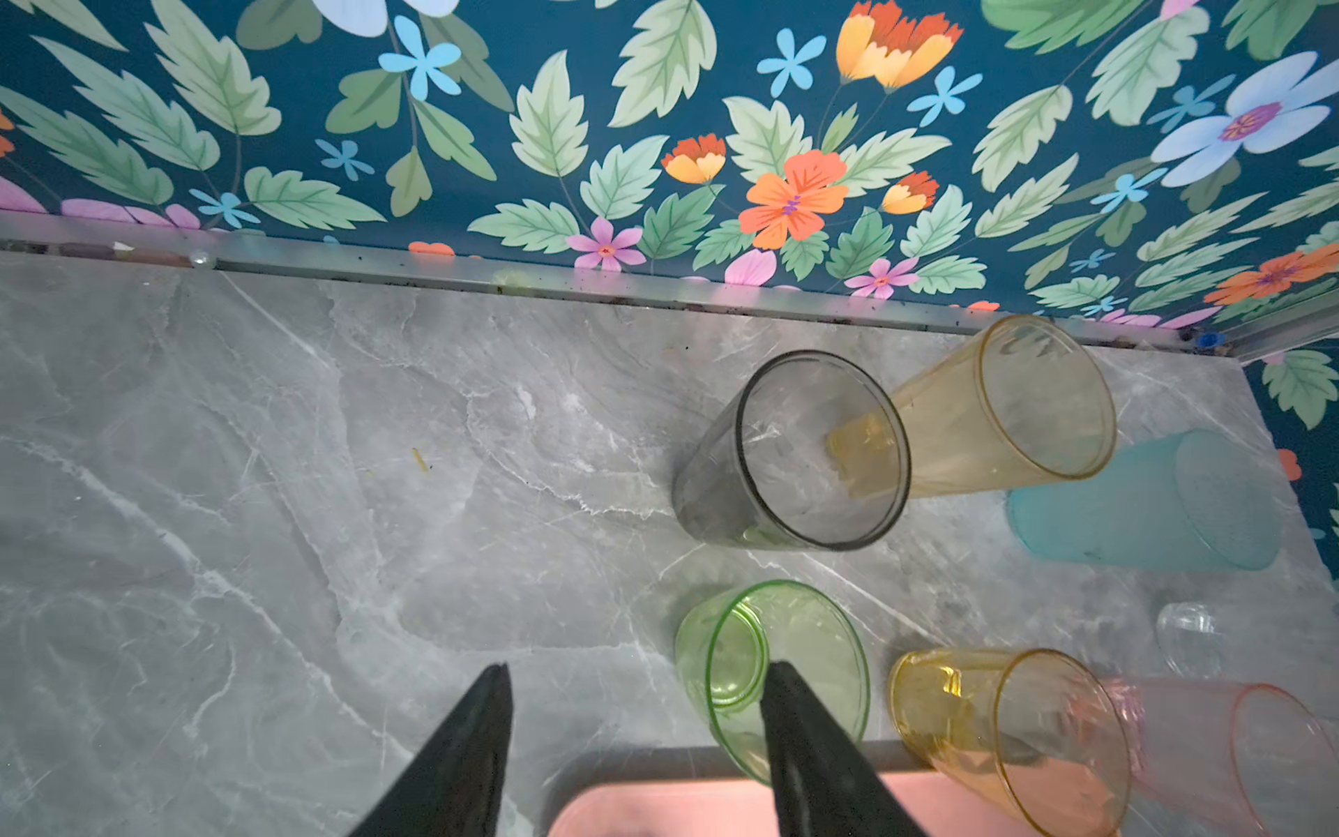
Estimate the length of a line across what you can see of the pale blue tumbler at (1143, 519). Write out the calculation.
Actual size ~ 7.6 cm
Edge pixels: (1143, 443), (1143, 568)
Size in pixels = 568 - 443 = 125 px
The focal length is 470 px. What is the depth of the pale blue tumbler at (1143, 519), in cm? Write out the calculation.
Distance = focal length * actual size / size in pixels = 470 * 7.6 / 125 = 28.6 cm
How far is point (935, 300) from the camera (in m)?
0.450
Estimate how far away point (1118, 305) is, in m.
0.476
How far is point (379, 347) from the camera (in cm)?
31.4
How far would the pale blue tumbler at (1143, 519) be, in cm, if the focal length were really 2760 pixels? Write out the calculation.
Distance = focal length * actual size / size in pixels = 2760 * 7.6 / 125 = 167.8 cm
